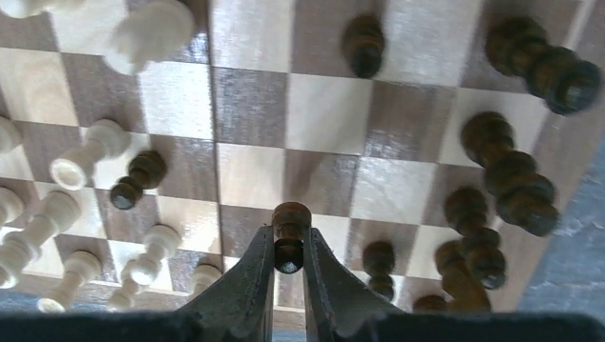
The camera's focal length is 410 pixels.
(1) Camera distance of the spot at pixel (x=513, y=168)?
Solution: about 4.8 inches
(2) Along the viewing direction, how far away is the board @ (x=255, y=102)?
Solution: about 6.1 inches
(3) In this picture, how far from the camera is the spot at pixel (x=339, y=318)?
Solution: about 2.8 inches
(4) Which one is more in the foreground, the small dark pawn @ (x=290, y=231) or the spot at pixel (x=353, y=175)?
Solution: the small dark pawn @ (x=290, y=231)
